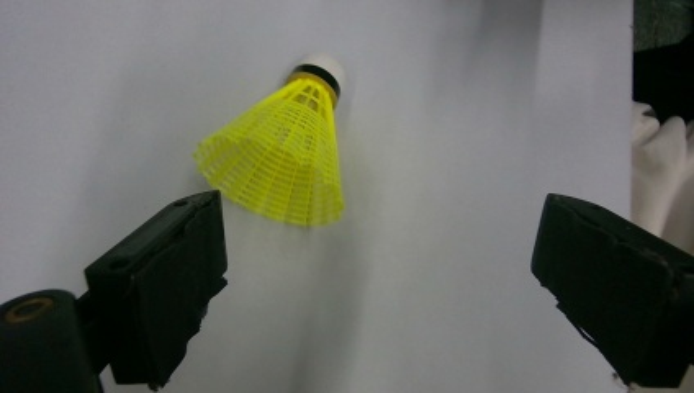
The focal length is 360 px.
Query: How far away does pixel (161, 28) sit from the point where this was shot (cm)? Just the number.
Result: 18.7
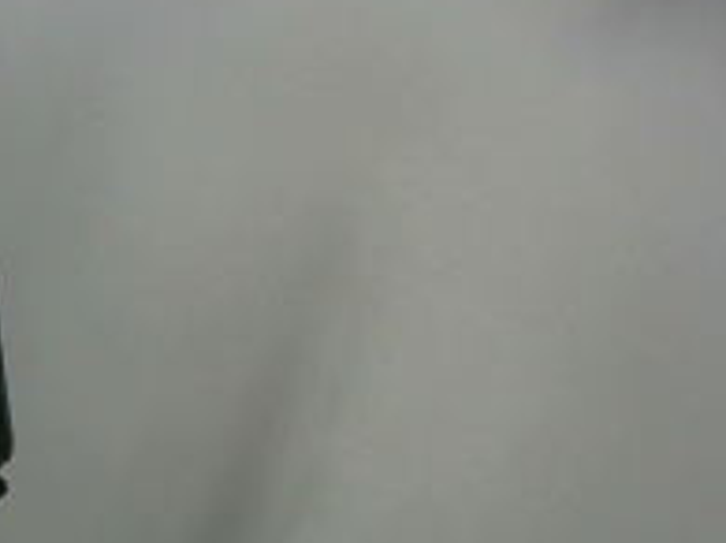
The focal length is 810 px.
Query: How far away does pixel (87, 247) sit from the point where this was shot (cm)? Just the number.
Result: 21.2
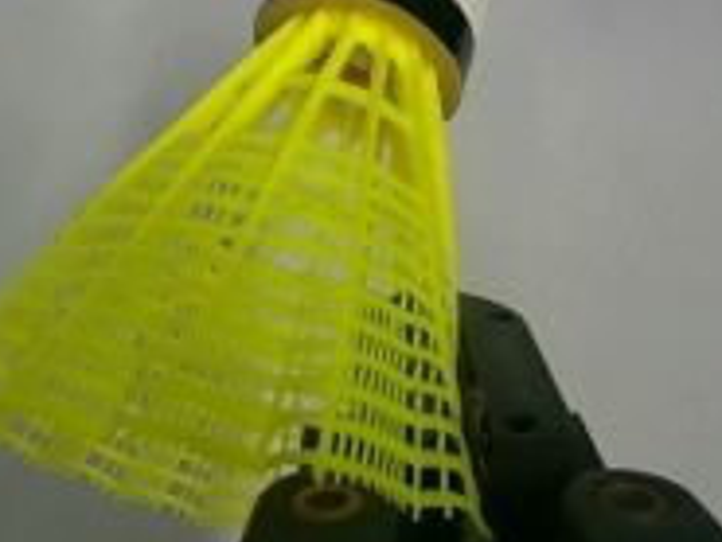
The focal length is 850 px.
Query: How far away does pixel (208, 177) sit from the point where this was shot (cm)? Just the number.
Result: 8.5
